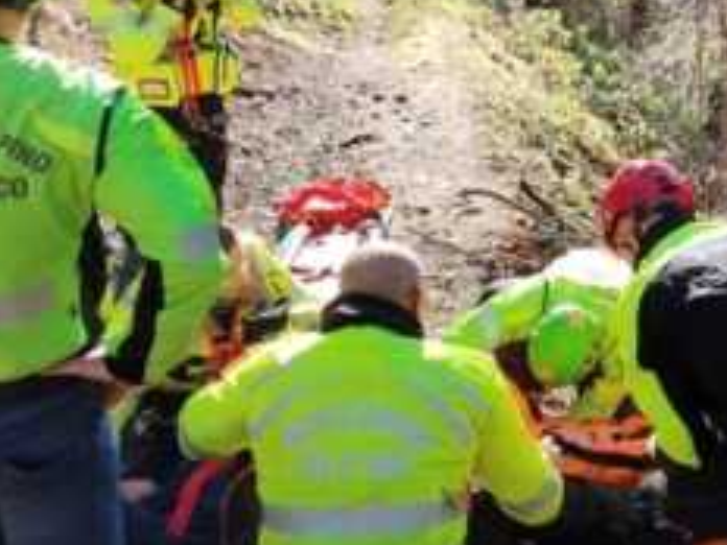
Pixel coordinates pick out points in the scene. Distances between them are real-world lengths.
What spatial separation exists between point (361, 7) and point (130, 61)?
42.3ft

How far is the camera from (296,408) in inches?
124

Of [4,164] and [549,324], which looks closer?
[4,164]

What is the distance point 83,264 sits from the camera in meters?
2.76

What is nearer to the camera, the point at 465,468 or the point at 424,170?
the point at 465,468

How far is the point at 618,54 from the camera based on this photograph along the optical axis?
15.9 metres

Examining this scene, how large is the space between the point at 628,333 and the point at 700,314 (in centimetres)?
26

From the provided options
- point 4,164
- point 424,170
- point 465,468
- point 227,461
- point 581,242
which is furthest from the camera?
point 424,170

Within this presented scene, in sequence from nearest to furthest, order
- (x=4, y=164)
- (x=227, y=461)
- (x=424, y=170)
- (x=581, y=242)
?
1. (x=4, y=164)
2. (x=227, y=461)
3. (x=581, y=242)
4. (x=424, y=170)

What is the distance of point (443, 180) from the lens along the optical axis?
8.83 m

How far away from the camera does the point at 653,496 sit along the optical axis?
3985 mm

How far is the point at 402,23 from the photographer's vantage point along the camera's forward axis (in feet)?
55.2

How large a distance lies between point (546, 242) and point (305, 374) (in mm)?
4618

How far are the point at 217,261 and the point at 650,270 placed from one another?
4.28 ft

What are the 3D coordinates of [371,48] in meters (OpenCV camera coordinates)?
(0.11, -2.63, 15.13)

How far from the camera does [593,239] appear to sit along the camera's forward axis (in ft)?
24.8

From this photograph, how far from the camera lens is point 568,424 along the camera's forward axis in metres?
4.52

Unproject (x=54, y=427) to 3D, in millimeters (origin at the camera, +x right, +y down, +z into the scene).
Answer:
(-595, 303, 2767)

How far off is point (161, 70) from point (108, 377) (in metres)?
3.44

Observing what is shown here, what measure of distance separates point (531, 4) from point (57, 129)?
58.5ft

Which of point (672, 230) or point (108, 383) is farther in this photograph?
point (672, 230)

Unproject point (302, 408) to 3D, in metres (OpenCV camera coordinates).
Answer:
(-0.13, 0.32, 3.13)

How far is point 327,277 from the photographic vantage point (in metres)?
5.46
